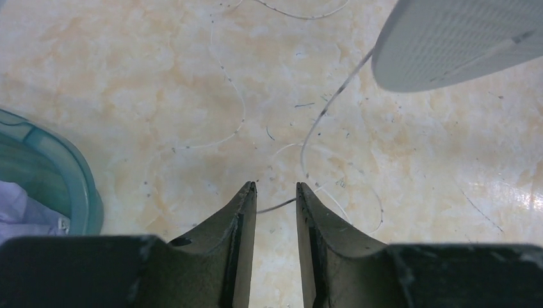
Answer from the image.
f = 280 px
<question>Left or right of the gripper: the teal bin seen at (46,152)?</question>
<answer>left</answer>
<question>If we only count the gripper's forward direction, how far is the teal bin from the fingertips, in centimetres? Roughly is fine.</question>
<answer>approximately 6 cm</answer>
